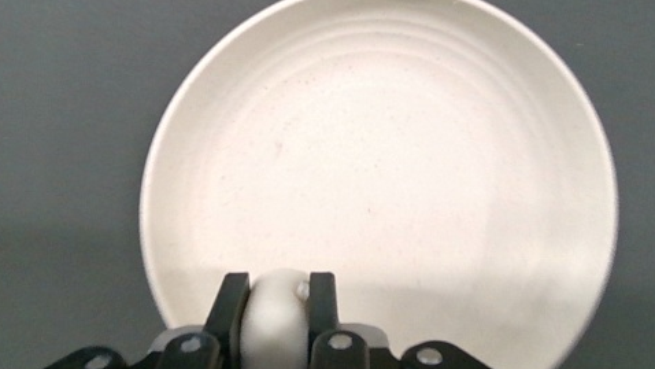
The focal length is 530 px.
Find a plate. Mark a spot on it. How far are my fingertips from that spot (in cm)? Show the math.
Where the fingertips would meet: pixel (280, 327), depth: about 16.4 cm
Plate: pixel (381, 133), depth: about 24.1 cm
Forward = object depth - fingertip depth = 24.1 - 16.4 = 7.7 cm
Right of the fingertips: about 4.1 cm
Down from the fingertips: about -5.9 cm
Straight-line distance = sqrt(forward^2 + right^2 + down^2) = sqrt(7.7^2 + 4.1^2 + (-5.9)^2) = 10.5 cm
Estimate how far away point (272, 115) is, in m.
0.239
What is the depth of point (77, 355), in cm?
11.2
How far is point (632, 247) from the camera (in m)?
0.250
